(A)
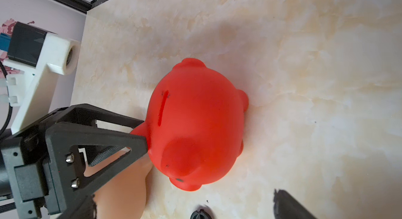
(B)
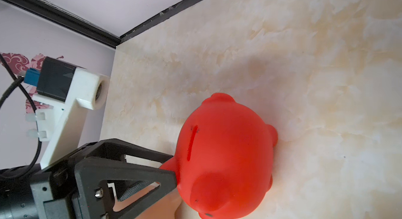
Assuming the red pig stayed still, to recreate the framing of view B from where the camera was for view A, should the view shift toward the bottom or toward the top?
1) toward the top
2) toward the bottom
1
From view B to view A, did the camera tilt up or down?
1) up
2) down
2
